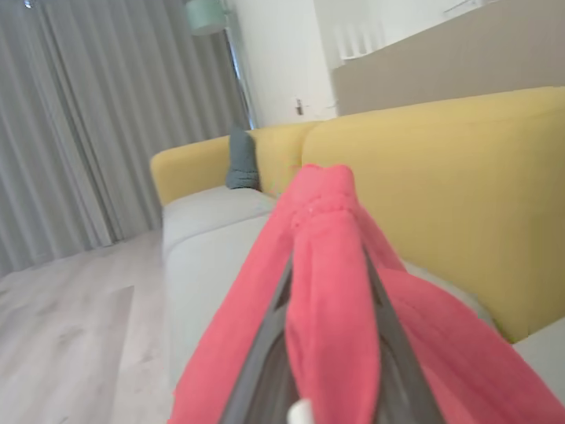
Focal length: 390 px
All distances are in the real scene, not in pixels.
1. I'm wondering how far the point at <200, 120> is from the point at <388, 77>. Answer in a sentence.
The point at <200, 120> lies at a distance from the point at <388, 77> of about 2.51 meters.
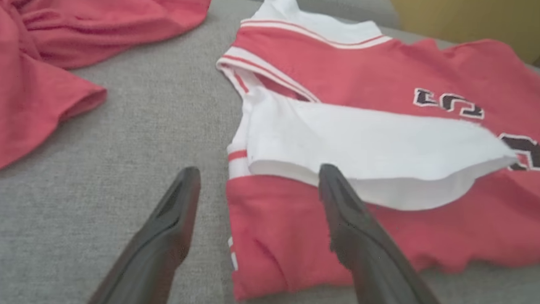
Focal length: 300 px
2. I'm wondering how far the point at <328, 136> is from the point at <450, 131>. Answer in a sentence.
The point at <328, 136> lies at a distance from the point at <450, 131> of about 0.06 meters.
